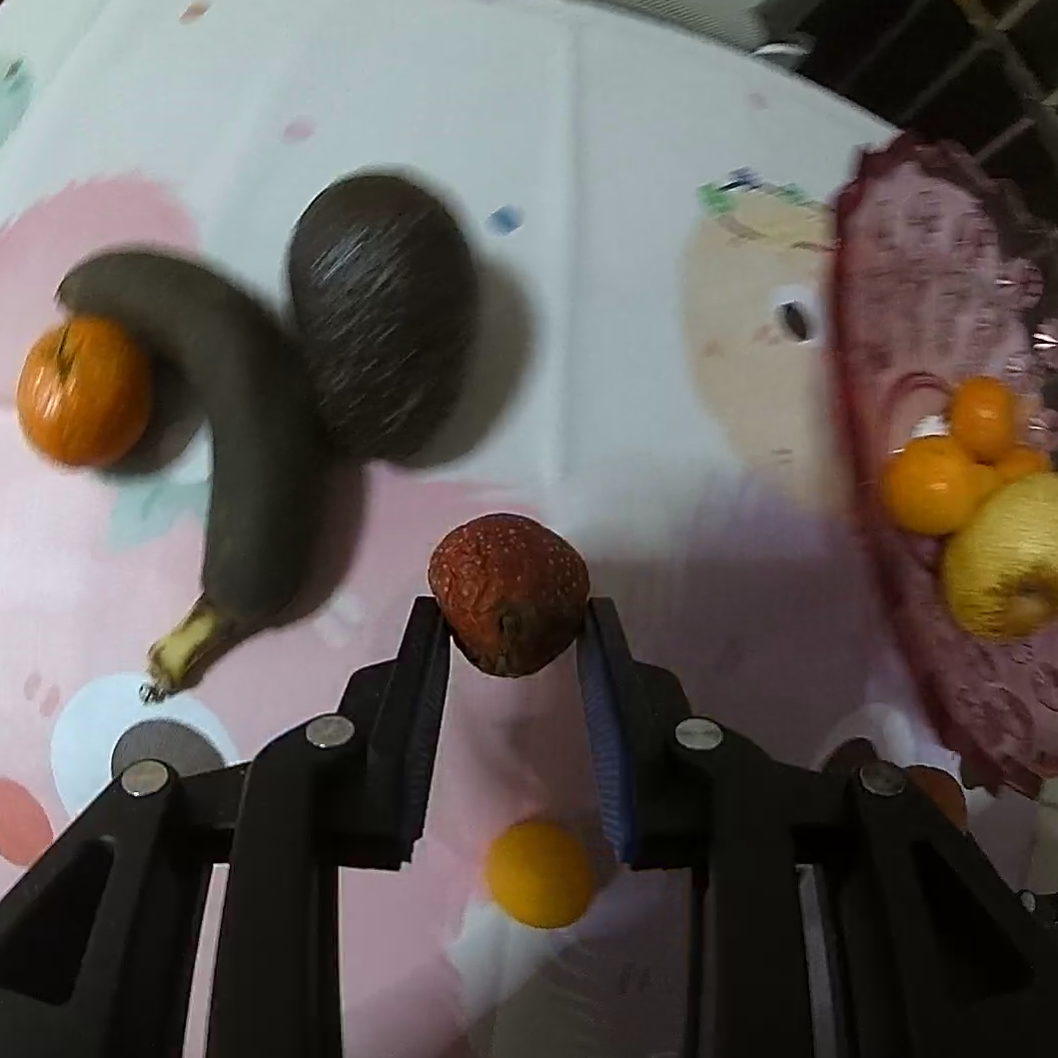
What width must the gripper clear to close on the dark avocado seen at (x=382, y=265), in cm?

4.9 cm

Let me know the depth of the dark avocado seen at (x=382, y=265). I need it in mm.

144 mm

